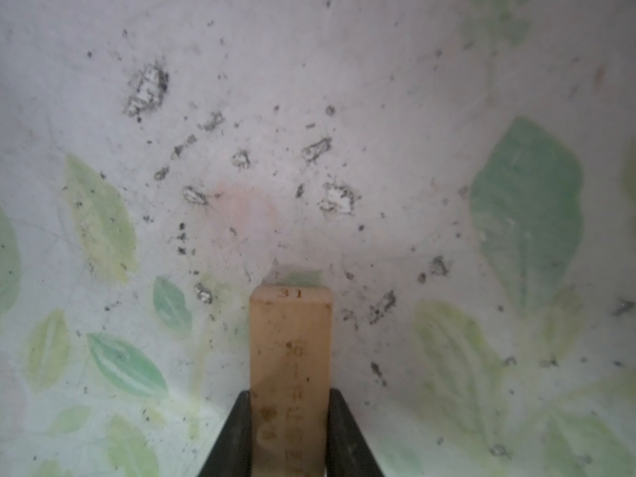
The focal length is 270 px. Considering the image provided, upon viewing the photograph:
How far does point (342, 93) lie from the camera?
3.27 inches

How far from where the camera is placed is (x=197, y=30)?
0.08 meters

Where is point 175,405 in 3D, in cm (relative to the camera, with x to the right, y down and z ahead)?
(-5.7, 6.2, 9.7)

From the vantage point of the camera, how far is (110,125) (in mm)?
84

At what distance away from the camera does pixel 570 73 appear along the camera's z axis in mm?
82

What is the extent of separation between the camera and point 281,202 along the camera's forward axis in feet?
0.29

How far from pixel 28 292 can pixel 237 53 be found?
115 millimetres

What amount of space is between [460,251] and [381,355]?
0.04 m

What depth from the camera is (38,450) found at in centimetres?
10.2

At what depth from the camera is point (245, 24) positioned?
0.08m

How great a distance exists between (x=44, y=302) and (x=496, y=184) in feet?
0.54

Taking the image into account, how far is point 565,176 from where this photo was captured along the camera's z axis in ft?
0.28

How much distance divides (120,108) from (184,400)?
0.10 meters

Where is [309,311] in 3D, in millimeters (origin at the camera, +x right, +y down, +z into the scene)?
(-3, 20, 77)

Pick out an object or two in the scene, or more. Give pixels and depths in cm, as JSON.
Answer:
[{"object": "tan block", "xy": [289, 338], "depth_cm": 7.7}]
